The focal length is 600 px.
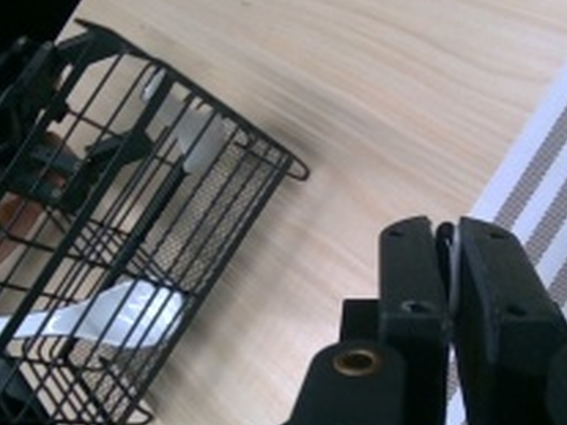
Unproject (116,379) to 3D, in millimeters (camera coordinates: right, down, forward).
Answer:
(-109, 112, 421)

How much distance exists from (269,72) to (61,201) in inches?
6.62

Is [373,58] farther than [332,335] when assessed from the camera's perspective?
Yes

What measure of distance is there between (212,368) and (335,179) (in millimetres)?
145

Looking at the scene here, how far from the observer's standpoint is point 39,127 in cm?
42.6

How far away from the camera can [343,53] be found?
1.353 ft

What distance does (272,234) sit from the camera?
0.40 metres

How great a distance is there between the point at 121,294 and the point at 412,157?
19.6 cm

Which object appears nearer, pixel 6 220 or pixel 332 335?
pixel 332 335

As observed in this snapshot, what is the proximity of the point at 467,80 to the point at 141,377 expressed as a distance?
28.5 cm

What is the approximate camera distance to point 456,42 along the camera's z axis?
0.36m

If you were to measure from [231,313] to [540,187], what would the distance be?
0.21 m

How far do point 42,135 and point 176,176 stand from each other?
94 mm

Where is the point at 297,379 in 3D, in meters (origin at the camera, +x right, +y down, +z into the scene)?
(0.009, 0.098, 0.353)

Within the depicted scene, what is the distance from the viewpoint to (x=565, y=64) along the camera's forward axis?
1.024ft

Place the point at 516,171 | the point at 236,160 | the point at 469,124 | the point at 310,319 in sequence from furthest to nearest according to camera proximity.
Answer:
the point at 236,160 → the point at 310,319 → the point at 469,124 → the point at 516,171

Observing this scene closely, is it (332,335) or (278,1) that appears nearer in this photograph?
(332,335)

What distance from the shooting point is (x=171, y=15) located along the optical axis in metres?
0.55

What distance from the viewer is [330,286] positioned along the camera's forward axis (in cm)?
35.9

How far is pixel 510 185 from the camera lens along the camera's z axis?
310 mm

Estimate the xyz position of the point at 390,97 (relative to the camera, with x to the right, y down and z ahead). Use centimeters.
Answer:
(6.9, -7.4, 37.7)

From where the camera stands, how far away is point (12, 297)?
547 mm

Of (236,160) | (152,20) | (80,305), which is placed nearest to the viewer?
(80,305)
